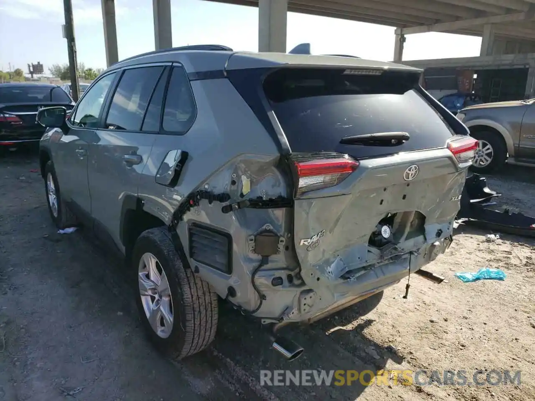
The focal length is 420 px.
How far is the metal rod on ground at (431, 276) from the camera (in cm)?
312.1
